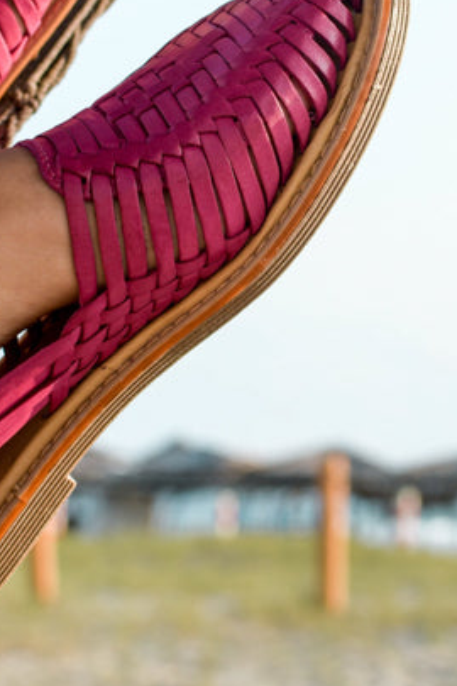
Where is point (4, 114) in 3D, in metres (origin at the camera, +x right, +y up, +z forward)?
(-0.17, 0.17, 1.20)

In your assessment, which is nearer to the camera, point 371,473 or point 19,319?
point 19,319

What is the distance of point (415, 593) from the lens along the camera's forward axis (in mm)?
8889

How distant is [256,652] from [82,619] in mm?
929

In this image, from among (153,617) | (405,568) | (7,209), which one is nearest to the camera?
(7,209)

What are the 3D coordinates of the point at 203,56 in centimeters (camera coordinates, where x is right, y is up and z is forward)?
(-1, 17, 95)

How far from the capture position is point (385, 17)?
3.01 feet

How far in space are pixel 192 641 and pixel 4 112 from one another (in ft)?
21.0

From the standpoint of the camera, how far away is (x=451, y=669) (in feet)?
22.7

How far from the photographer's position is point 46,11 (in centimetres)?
113

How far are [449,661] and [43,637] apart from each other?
1734 mm

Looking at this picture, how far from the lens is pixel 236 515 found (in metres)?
15.2

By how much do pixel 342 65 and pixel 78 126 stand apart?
0.16 meters

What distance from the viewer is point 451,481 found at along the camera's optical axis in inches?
559

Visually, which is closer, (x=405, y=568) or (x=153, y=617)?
(x=153, y=617)

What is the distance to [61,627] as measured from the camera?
289 inches

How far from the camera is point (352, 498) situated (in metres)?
15.1

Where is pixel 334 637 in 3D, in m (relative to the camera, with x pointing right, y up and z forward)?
(0.48, -1.33, 7.53)

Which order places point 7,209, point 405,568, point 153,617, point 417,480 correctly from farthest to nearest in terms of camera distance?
point 417,480 → point 405,568 → point 153,617 → point 7,209

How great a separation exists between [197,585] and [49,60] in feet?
26.1

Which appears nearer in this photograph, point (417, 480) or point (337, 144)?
point (337, 144)

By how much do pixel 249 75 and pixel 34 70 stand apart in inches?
12.7

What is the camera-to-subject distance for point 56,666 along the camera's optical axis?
662cm
